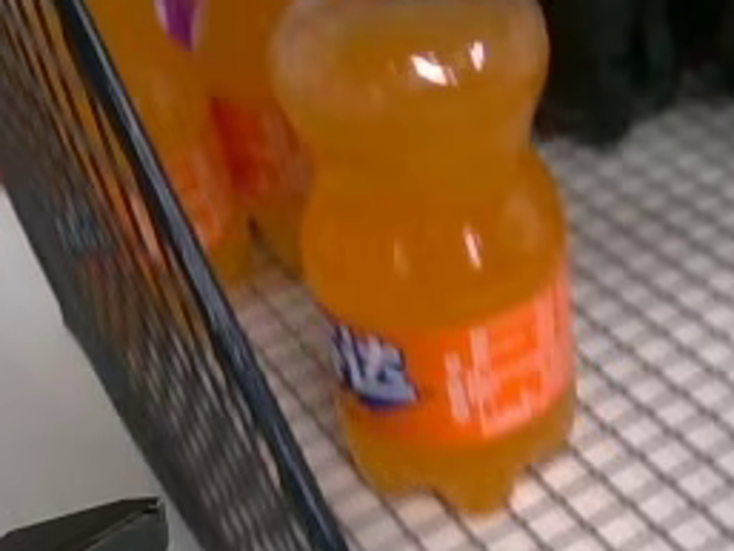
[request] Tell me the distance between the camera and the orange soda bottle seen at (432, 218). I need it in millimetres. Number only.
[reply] 235
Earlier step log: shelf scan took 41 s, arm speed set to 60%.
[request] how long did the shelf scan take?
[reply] The shelf scan took 41 s.
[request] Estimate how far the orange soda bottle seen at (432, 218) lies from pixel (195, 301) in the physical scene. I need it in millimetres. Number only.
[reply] 100
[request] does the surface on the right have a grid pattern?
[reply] Yes, a crisscross grid
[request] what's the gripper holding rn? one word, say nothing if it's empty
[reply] Nothing
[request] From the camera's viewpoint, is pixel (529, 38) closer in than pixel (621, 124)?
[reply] Yes
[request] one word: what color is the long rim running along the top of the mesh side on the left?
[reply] Black
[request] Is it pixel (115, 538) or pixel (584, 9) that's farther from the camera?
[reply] pixel (584, 9)
